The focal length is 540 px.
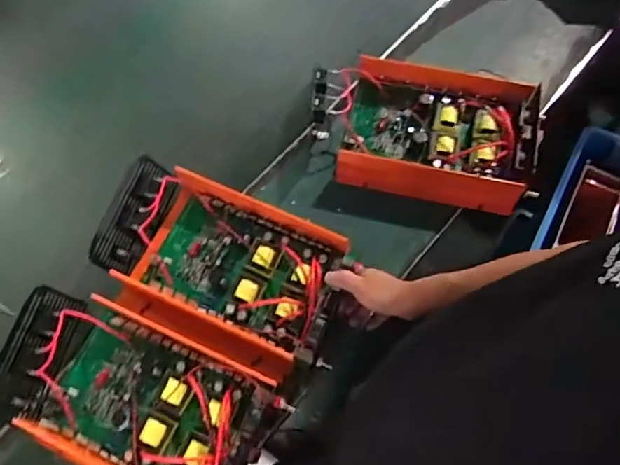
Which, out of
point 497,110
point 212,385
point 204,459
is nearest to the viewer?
point 204,459

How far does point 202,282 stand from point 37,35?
37.80 inches

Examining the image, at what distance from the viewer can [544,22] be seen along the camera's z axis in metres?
0.915

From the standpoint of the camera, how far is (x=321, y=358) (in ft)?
2.514

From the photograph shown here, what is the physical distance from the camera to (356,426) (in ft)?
1.828

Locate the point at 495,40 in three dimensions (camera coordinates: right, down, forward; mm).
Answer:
(316, -327, 926)

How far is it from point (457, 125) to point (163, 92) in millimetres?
1147

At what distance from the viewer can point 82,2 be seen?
1.400 meters

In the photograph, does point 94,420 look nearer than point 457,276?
No

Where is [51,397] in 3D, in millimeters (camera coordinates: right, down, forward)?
(-358, 229, 754)

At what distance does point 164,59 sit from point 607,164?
124.5 centimetres

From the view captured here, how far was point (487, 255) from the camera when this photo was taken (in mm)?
1319

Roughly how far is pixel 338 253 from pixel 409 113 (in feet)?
0.834

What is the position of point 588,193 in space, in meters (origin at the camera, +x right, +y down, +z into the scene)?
(0.480, -0.067, 0.938)

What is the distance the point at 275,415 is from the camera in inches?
29.12

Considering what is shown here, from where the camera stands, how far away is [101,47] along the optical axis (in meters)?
1.496

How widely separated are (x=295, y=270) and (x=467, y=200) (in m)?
0.286

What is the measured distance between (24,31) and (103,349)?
959 mm

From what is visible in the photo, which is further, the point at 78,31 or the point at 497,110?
the point at 78,31

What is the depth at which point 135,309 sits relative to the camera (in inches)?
32.62

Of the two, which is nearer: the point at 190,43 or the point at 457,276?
the point at 457,276

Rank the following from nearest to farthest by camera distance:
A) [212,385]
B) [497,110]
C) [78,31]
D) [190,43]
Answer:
1. [212,385]
2. [497,110]
3. [78,31]
4. [190,43]

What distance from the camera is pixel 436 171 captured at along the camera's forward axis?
0.811m
